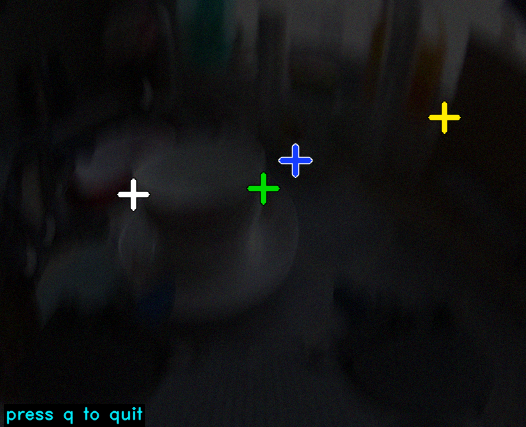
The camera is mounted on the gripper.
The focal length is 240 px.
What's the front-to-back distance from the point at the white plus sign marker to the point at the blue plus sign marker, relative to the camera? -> 2 inches
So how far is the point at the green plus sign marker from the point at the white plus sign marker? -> 8 inches
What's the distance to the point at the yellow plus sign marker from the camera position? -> 9 inches
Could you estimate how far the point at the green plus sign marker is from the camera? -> 11 inches
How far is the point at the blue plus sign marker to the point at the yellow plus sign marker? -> 10 inches
